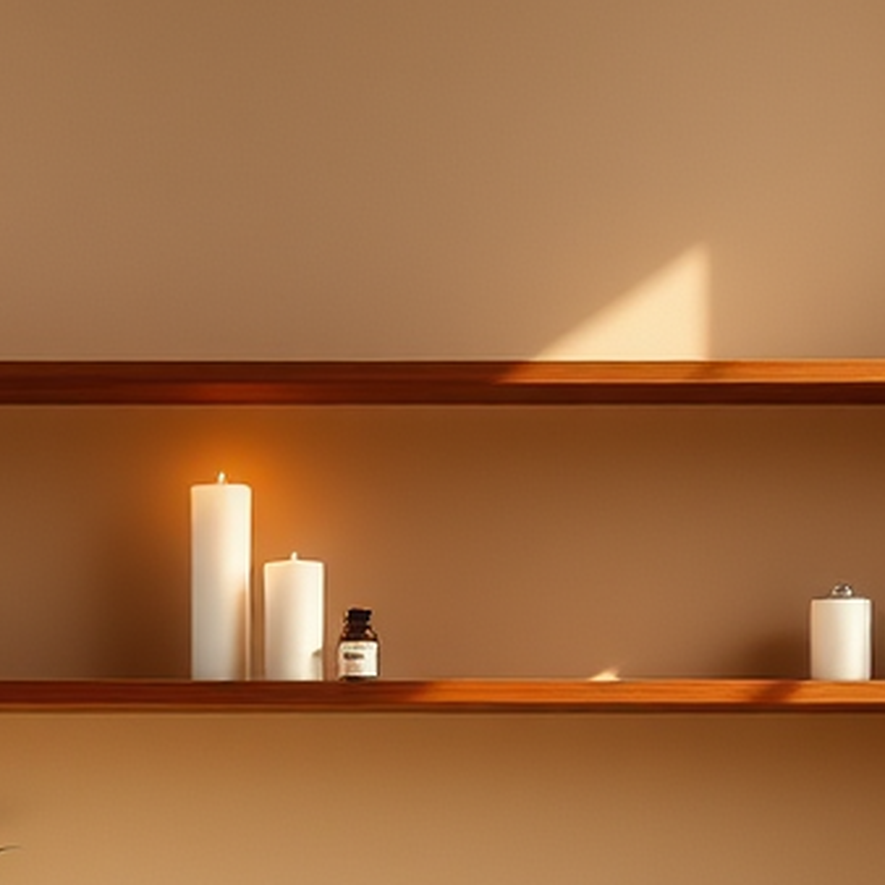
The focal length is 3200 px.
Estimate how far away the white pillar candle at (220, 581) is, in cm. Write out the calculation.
Opposite edges: (220, 482), (220, 680)
Actual span ≈ 25.8 cm
Apparent span = 680 − 482 = 198 px
Depth = focal length × actual span / apparent span = 3200 × 25.8 / 198 = 417.0 cm
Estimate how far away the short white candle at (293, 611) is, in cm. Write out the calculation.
Opposite edges: (294, 556), (294, 681)
Actual span ≈ 16.3 cm
Apparent span = 681 − 556 = 125 px
Depth = focal length × actual span / apparent span = 3200 × 16.3 / 125 = 417.3 cm
